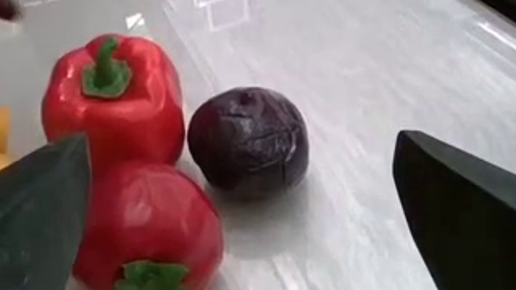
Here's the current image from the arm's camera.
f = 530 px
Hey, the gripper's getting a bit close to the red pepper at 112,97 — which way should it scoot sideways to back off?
Right
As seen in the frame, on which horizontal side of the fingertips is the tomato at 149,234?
Left
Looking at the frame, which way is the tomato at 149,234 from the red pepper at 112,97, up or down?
Down
